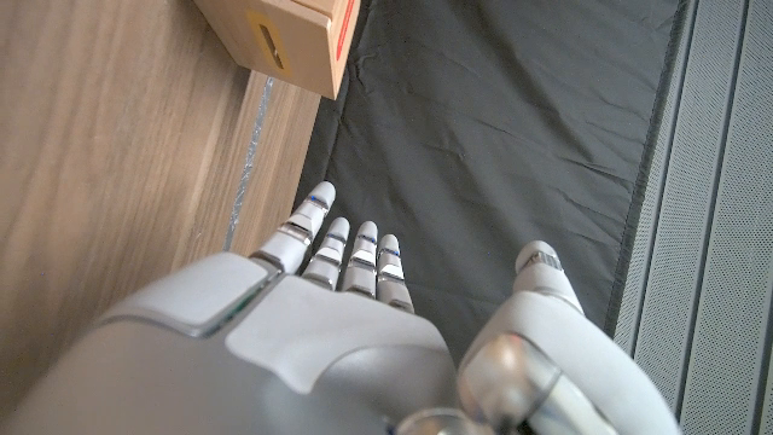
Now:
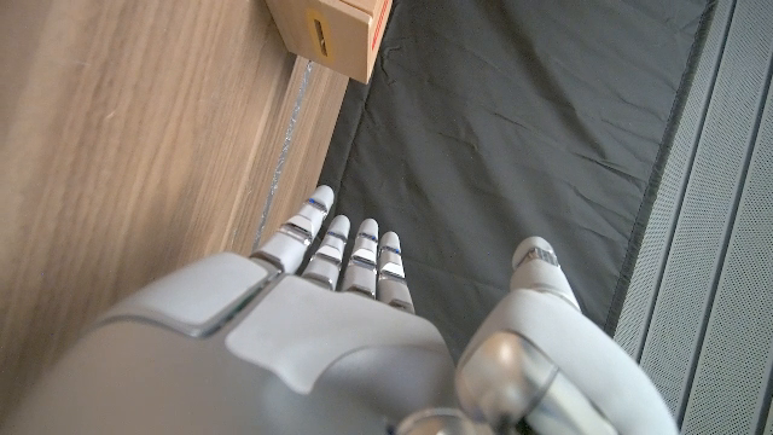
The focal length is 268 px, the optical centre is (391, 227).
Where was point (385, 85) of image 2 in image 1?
[362, 96]
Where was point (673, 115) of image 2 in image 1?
[654, 114]
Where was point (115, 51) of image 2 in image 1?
out of view
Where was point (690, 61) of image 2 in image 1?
[667, 59]
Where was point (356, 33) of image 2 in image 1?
[314, 40]
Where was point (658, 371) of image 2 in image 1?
[653, 367]
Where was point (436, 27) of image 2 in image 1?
[412, 33]
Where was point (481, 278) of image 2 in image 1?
[474, 294]
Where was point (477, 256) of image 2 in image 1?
[469, 271]
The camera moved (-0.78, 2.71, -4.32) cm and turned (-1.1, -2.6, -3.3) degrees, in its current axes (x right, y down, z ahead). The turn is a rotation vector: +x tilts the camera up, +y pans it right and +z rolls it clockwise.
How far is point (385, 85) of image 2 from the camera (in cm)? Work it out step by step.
Same point in image 1: (362, 96)
Lens distortion: small, but non-square pixels can throw off triangulation
Depth by eye ≈ 63.1 cm
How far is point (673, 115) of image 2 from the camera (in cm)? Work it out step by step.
Same point in image 1: (654, 114)
Lens distortion: small, but non-square pixels can throw off triangulation
Depth by eye ≈ 69.9 cm
